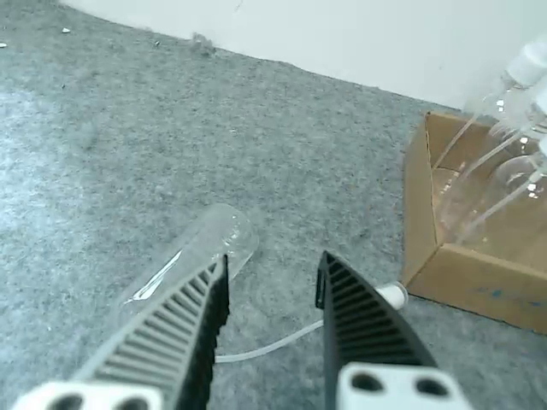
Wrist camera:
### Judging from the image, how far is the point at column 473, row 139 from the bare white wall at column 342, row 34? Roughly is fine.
0.19 m

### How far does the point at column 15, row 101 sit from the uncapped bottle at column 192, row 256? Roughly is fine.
0.27 m

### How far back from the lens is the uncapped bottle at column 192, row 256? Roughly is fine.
0.24 m

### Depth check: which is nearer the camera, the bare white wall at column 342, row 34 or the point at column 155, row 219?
the point at column 155, row 219

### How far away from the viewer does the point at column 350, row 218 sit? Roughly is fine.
0.31 m

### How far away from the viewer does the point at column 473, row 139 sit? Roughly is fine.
0.33 m

